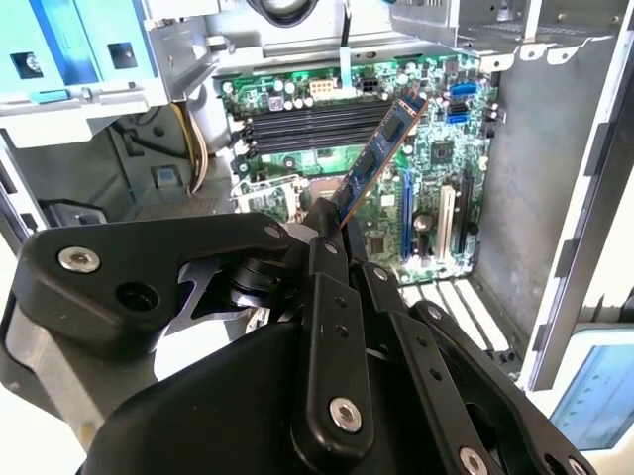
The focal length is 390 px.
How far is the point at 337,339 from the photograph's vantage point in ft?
0.261

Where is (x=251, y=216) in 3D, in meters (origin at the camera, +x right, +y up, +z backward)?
(-0.019, 0.006, -0.112)

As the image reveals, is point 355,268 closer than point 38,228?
Yes

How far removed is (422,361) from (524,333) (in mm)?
333

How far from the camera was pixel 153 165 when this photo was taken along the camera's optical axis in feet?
1.215

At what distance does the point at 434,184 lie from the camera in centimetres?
39.3

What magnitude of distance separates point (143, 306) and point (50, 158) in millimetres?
223

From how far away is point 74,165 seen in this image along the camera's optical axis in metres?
0.275

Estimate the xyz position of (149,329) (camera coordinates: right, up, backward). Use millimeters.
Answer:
(-29, -16, -67)

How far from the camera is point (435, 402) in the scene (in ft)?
0.238

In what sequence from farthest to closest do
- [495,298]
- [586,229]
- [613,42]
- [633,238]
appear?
[633,238] > [495,298] > [586,229] > [613,42]

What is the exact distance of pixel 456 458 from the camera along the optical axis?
63 mm

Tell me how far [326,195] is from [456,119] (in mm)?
139

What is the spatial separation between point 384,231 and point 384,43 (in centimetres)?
18.2

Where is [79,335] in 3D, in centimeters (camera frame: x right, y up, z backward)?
(-4.0, -1.7, -6.6)

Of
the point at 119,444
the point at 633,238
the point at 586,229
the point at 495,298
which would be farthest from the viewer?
the point at 633,238

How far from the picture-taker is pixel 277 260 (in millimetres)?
109

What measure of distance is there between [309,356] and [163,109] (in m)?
0.329

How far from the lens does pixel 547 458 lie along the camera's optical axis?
7.8cm

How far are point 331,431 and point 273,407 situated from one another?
0.46 inches

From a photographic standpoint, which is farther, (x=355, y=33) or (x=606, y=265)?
(x=606, y=265)

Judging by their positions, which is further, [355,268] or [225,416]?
[355,268]

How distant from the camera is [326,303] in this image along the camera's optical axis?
90 millimetres
